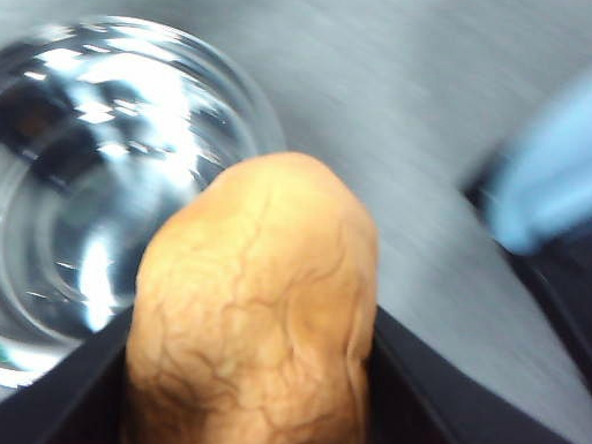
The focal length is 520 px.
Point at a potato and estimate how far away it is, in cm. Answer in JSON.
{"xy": [248, 347], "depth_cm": 8.2}
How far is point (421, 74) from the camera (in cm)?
49.5
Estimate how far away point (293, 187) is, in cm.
9.5
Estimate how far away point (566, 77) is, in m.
0.489
